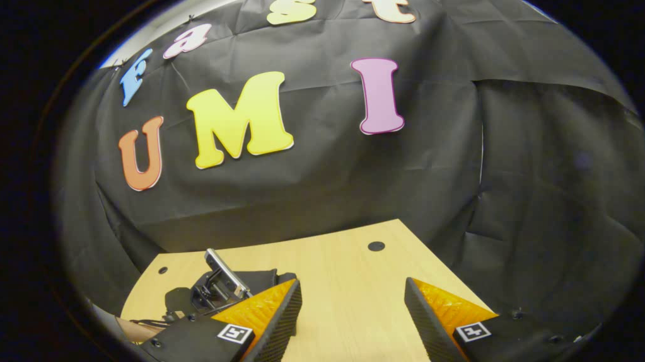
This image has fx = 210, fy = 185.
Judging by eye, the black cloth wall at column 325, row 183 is 63.5 centimetres from the camera.
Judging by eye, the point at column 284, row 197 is 65.3 centimetres from the camera.
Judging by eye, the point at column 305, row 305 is 36.4 centimetres from the camera.
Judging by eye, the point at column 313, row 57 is 57.9 centimetres from the camera.
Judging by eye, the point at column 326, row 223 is 66.9 centimetres from the camera.
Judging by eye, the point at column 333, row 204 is 65.2 centimetres from the camera.
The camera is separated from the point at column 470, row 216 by 62.2 centimetres.
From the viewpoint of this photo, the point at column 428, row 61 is 53.1 centimetres away.
